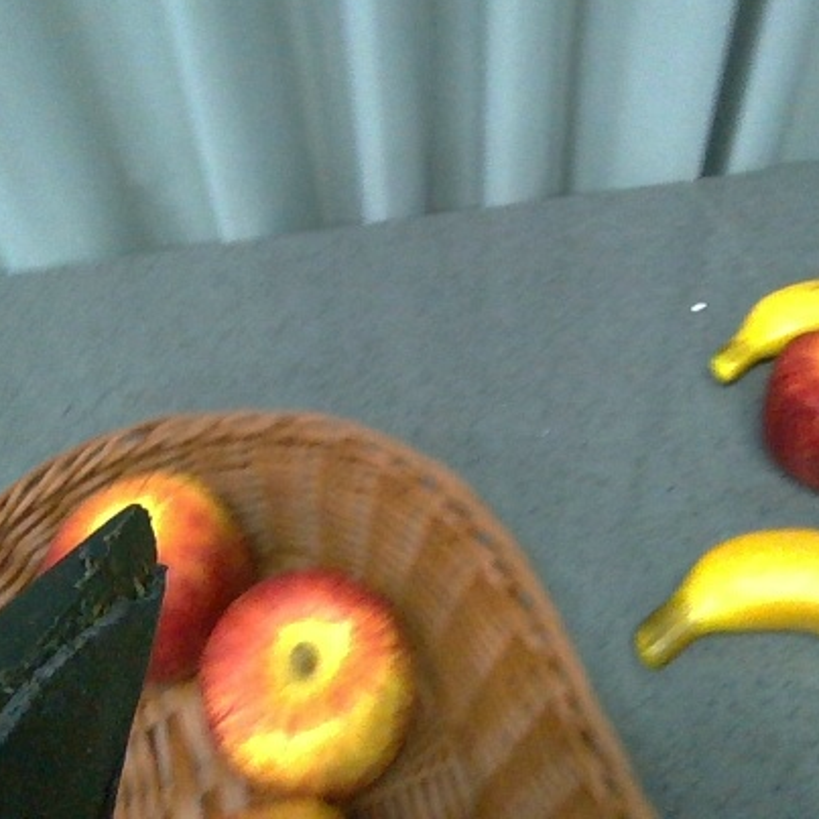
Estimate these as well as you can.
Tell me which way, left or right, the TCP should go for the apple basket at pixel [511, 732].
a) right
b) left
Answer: a) right
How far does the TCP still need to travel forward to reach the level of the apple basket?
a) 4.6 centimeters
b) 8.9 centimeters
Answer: b) 8.9 centimeters
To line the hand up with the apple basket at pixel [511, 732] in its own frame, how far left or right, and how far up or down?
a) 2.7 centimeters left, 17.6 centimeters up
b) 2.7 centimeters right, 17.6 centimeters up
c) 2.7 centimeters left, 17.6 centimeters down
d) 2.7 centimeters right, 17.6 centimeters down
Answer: d) 2.7 centimeters right, 17.6 centimeters down
